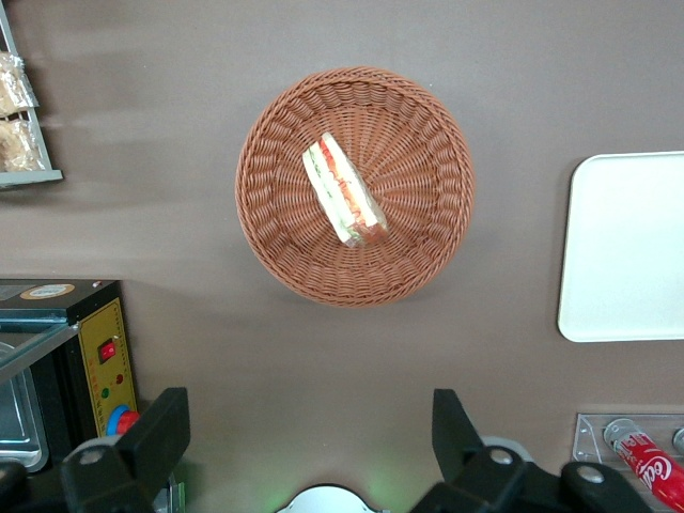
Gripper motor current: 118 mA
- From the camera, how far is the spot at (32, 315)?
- Approximately 489 mm
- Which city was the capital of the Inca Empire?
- Cusco
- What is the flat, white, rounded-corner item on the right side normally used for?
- It is normally used for carrying or holding food and other items.
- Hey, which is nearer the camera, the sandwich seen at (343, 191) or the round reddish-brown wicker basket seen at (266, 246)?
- The sandwich
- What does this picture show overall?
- A grey surface seen from above holds a wrapped sandwich in a round wicker basket, with a white tray, a black and yellow machine and a red bottle around it.
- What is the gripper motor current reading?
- 118 mA
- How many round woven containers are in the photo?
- There is one round woven container.
